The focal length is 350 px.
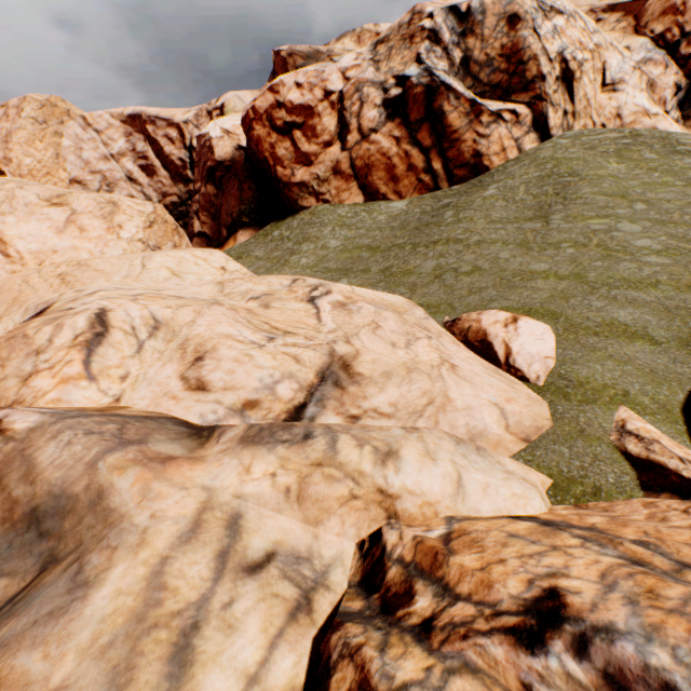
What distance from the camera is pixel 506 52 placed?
27.5 m

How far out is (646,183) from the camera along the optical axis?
1908 cm

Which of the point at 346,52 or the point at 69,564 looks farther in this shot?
the point at 346,52

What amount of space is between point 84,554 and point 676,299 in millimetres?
15104

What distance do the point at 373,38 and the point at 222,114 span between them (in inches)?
878

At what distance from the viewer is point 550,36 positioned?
89.8 feet

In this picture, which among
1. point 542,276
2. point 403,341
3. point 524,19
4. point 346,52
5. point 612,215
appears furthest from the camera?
point 346,52

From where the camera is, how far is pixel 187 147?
4656 centimetres

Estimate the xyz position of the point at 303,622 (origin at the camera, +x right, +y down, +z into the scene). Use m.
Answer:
(-0.47, 3.13, 3.91)

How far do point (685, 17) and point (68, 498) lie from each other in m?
59.6

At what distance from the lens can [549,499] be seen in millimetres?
6316

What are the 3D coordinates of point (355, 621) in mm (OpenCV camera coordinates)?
(107, 2876, 3602)

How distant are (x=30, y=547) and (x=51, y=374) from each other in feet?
15.5

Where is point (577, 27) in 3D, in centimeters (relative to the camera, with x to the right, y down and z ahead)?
(1959, -2689, 2922)

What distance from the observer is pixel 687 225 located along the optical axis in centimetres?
1462

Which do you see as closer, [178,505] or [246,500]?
[178,505]

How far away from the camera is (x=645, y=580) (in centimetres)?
292

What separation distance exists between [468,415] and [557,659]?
5.41 m

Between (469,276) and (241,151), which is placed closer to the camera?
(469,276)

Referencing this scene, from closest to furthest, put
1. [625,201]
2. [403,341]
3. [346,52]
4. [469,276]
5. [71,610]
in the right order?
[71,610] → [403,341] → [469,276] → [625,201] → [346,52]

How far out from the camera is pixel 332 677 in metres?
3.04

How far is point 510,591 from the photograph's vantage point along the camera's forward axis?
3143mm

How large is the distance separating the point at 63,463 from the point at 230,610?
3301 mm
